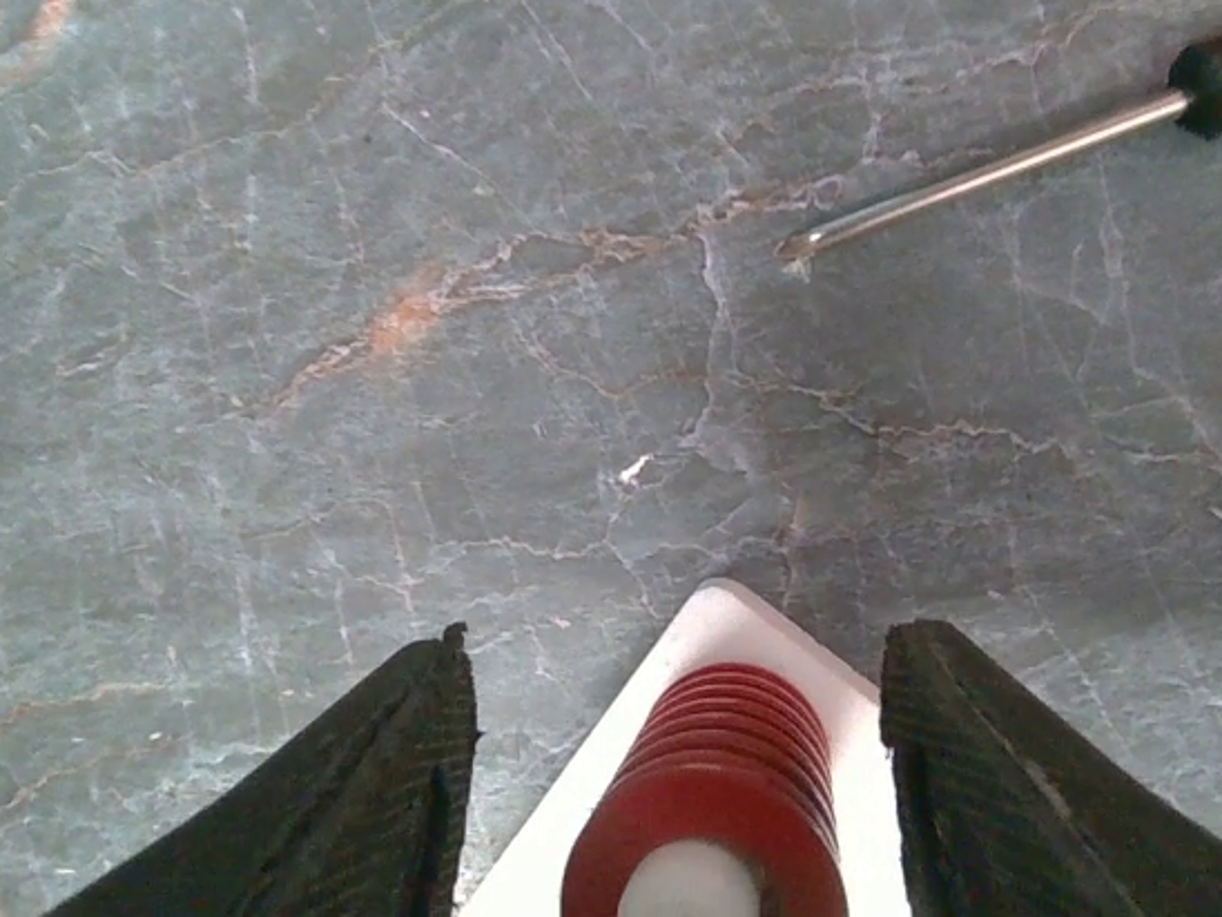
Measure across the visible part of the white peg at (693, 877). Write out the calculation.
Real size ~ 1.2 cm
Edges: (629, 877), (752, 877)
Size in pixels = 752 - 629 = 123 px
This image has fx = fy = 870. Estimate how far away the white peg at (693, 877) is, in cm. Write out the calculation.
Depth = focal length * real size / size in pixels = 870 * 1.2 / 123 = 8.5 cm
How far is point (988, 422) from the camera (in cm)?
15.0
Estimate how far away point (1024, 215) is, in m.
0.152
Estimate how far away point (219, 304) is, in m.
0.178
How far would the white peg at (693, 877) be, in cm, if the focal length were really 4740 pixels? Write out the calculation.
Depth = focal length * real size / size in pixels = 4740 * 1.2 / 123 = 46.2 cm
